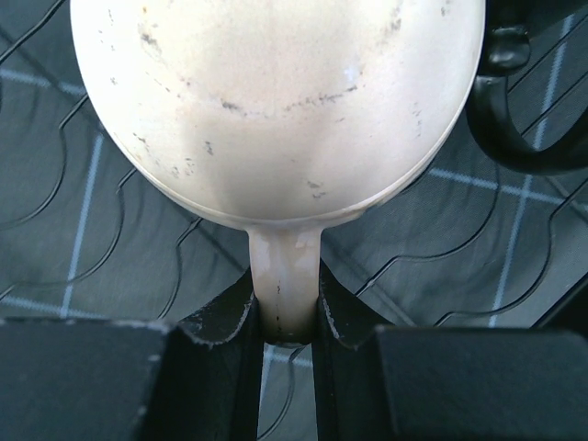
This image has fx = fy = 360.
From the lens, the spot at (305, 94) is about 0.063m away.
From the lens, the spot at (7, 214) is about 0.173m away.
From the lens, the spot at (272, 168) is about 0.070m away.
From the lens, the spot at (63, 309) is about 0.176m away.
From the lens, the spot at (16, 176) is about 0.172m away.
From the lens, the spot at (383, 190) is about 0.078m away.
